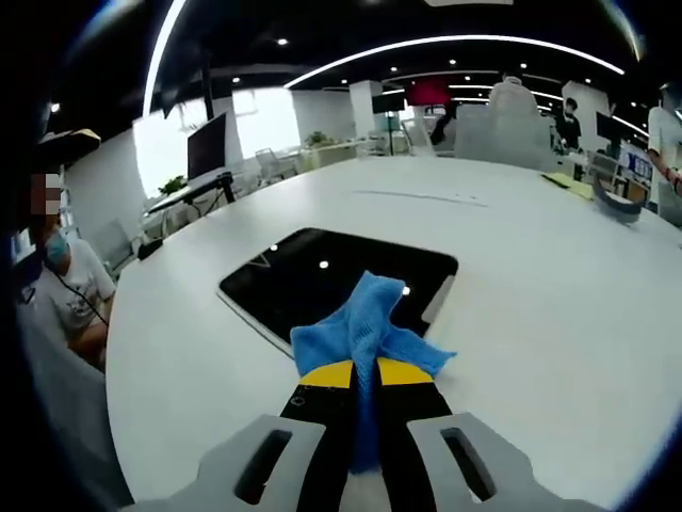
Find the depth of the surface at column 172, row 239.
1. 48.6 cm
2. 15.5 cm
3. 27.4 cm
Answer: 1
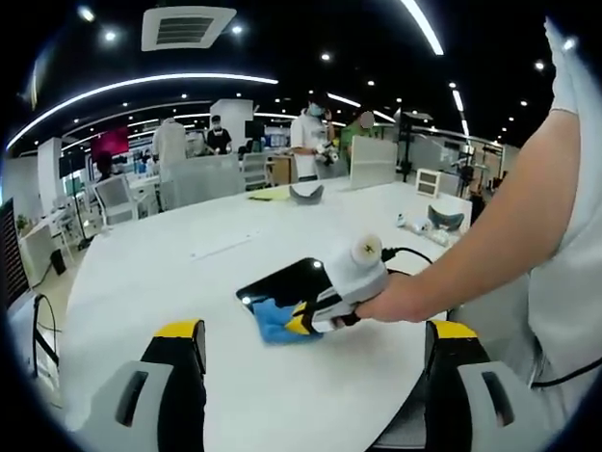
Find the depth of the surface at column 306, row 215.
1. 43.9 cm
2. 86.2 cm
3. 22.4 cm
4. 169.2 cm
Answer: 2
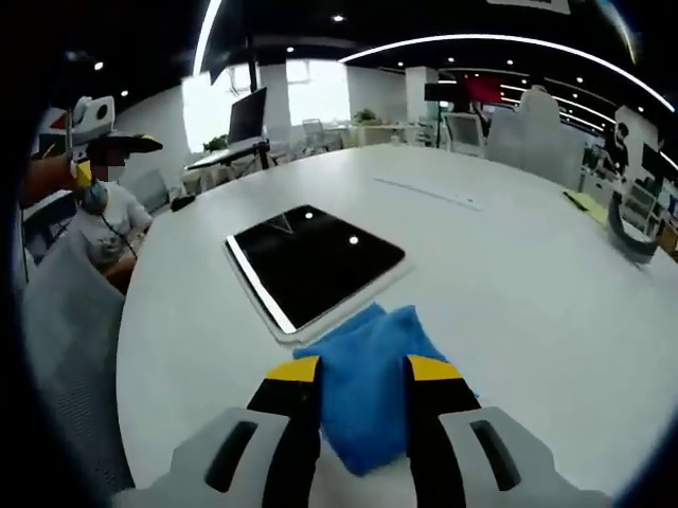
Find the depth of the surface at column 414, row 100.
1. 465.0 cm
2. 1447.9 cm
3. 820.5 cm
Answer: 1
